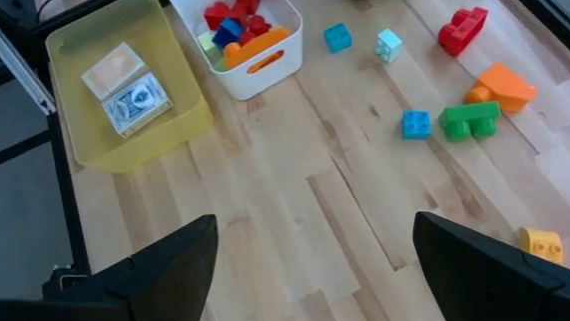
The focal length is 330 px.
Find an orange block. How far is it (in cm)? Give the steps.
Location: (501, 87)
Edges: (477, 78), (520, 109)
Size in the image = √((520 - 477)² + (109 - 78)²) = 53 px
Real size ≈ 6.7 cm
Distance = focal length × real size / size in the image = 330 × 6.7 / 53 = 41.7 cm
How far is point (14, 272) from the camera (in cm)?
136.7
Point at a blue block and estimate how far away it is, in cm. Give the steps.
Location: (337, 37)
Edges: (326, 43), (348, 32)
Size in the image = √((348 - 326)² + (43 - 32)²) = 25 px
Real size ≈ 3.7 cm
Distance = focal length × real size / size in the image = 330 × 3.7 / 25 = 48.8 cm
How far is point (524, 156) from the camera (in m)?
0.405
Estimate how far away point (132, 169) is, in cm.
47.6
